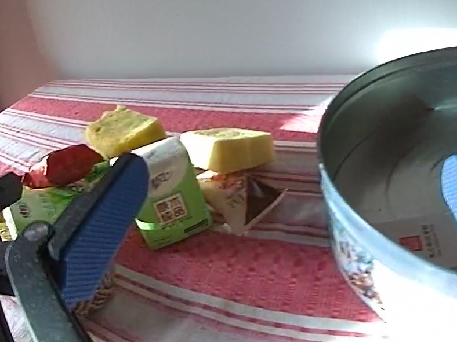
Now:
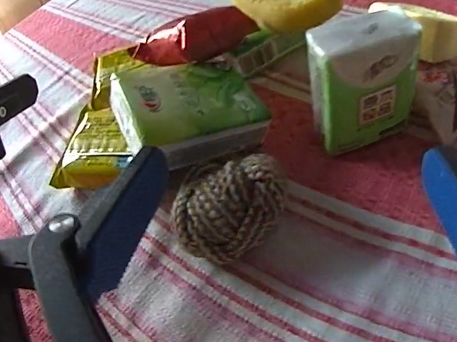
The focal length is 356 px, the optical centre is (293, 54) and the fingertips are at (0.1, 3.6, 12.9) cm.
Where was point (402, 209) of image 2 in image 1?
[201, 284]
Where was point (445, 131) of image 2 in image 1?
[237, 225]
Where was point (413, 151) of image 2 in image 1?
[215, 243]
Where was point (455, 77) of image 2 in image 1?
[249, 181]
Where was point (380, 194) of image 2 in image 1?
[186, 274]
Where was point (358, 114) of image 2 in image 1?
[157, 216]
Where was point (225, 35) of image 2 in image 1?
[76, 166]
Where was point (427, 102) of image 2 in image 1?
[221, 204]
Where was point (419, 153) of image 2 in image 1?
[220, 243]
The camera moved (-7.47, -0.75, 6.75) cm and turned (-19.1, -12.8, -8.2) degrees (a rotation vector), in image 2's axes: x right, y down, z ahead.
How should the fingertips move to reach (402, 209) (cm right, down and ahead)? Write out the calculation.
Match in image 1: (201, 284)
Lens distortion: too large to triangulate
Estimated depth: about 14.8 cm
Right of the camera: about 5.0 cm
Down from the camera: about 7.2 cm
From the fingertips = (right, down, depth) - fingertips = (5.0, 7.2, 14.8) - (0.1, 3.6, 12.9) = (4.9, 3.6, 1.9) cm
Between the fingers? no
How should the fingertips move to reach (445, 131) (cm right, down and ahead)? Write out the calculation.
Match in image 1: (237, 225)
Lens distortion: too large to triangulate
Estimated depth: about 17.0 cm
Right of the camera: about 7.9 cm
Down from the camera: about 4.0 cm
From the fingertips = (right, down, depth) - fingertips = (7.9, 4.0, 17.0) - (0.1, 3.6, 12.9) = (7.8, 0.4, 4.1) cm
Between the fingers? no
